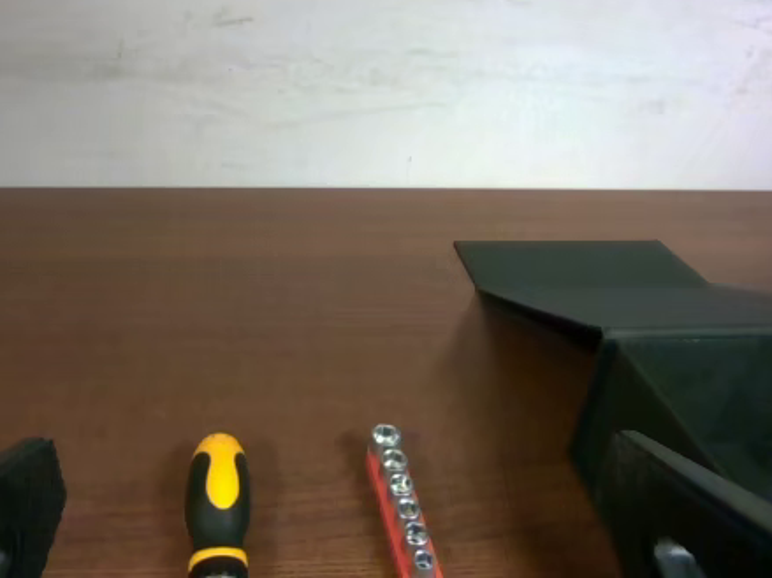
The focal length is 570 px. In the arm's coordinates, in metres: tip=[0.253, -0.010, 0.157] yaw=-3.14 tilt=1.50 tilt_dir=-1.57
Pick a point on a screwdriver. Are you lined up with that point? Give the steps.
Screwdriver: pixel (218, 496)
Going straight down, the gripper lands: below the image
Gap right in the image ≈ -0.046 m
Gap up in the image ≈ 0.099 m
Image right, in the arm's axes = (cos(yaw), sin(yaw)) = (cos(-3.14), sin(-3.14)) = (-1.000, -0.002)
Image up, in the arm's axes = (-sin(yaw), cos(yaw)) = (0.002, -1.000)
Move = gap right × image right + gap up × image up = -0.046 × (-1.000, -0.002) + 0.099 × (0.002, -1.000) = (0.046, -0.099) m
Goal = tip + move = (0.253, -0.010) + (0.046, -0.099) = (0.299, -0.109) m
Length of the move = √(0.046² + (-0.099)²) = 0.109 m
Lined up (within 0.02 m)? 0.109 ≥ 0.02, so no
